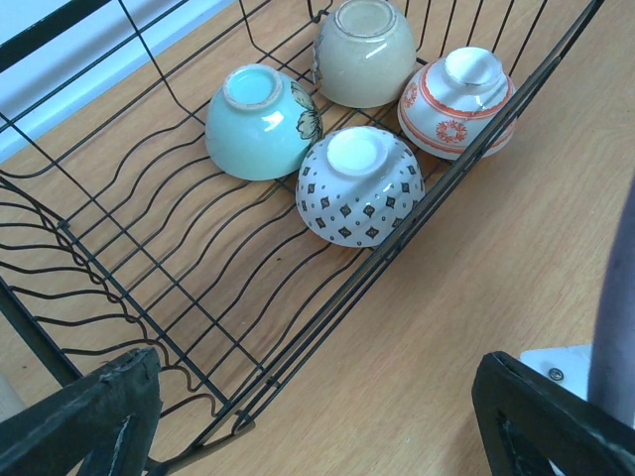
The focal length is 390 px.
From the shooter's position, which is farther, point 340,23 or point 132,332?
point 340,23

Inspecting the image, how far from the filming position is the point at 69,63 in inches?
17.93

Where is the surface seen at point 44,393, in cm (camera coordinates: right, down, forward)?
(-22.9, 13.4, 32.6)

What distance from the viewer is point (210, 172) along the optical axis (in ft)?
1.340

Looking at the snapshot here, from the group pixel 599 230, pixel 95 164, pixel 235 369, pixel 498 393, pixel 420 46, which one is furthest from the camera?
pixel 420 46

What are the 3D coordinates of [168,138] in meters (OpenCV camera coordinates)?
(-0.163, -0.108, 0.430)

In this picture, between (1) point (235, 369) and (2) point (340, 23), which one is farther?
(2) point (340, 23)

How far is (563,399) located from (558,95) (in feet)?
1.513

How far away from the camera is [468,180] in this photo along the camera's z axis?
1.271 ft

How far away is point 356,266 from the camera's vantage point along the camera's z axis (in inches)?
14.01

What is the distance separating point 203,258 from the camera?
1.206ft

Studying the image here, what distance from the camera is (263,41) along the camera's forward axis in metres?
0.490

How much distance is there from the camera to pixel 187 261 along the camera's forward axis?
0.367 m

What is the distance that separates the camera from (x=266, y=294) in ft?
1.148

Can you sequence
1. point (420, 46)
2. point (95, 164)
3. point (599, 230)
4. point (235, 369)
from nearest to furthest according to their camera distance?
point (235, 369) → point (599, 230) → point (95, 164) → point (420, 46)

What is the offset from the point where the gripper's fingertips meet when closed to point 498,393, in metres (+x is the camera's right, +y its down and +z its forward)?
(0.039, 0.000, -0.012)

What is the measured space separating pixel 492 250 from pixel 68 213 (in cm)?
41.9

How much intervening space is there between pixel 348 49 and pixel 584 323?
0.322 metres

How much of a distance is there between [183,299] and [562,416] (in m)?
0.331

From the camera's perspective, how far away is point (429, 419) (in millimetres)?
300

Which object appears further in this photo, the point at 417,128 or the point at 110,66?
the point at 110,66

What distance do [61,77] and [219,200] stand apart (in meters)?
0.265

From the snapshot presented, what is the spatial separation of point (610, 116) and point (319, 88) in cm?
31.1

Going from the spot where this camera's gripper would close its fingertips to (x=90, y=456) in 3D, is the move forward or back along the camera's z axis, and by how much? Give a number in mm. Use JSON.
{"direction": "back", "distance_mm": 17}

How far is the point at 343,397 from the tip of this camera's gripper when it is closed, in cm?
23.7

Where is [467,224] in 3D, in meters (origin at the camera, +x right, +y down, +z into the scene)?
(0.145, -0.010, 0.367)

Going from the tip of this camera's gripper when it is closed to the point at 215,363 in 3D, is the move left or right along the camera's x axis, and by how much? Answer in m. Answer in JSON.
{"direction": "left", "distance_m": 0.084}
